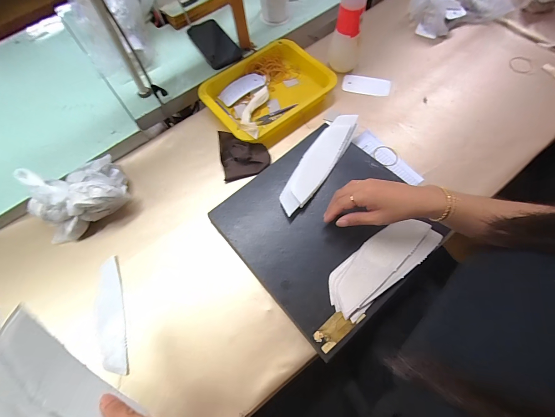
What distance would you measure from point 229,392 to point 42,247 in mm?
420

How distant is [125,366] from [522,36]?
1.050 m

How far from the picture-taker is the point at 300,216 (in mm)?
474

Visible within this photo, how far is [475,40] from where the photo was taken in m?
0.638

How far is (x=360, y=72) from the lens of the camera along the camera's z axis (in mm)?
615

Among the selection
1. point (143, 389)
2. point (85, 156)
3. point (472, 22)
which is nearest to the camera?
point (143, 389)

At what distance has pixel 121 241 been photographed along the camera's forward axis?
49.7cm

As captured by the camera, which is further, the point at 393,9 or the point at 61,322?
the point at 393,9

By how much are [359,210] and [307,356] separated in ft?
0.767

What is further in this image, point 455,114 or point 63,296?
point 455,114

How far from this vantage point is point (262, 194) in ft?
1.622

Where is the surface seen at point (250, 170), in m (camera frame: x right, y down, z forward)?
(-0.052, -0.074, 0.532)

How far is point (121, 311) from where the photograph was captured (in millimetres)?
453

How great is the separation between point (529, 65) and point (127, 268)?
929mm

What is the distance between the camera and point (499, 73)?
60.0cm

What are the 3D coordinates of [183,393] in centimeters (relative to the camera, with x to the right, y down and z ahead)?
(-13.6, 26.7, 39.2)

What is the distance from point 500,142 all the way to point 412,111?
17.3 centimetres

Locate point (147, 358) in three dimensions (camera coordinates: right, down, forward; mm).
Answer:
(-201, 232, 420)

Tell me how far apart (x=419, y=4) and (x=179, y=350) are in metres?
0.898

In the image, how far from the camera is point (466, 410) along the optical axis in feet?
0.583

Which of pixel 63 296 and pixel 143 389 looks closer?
pixel 143 389

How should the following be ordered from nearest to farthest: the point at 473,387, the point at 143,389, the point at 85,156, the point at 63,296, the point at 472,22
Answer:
the point at 473,387
the point at 143,389
the point at 63,296
the point at 85,156
the point at 472,22

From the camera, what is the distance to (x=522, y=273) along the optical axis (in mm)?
236
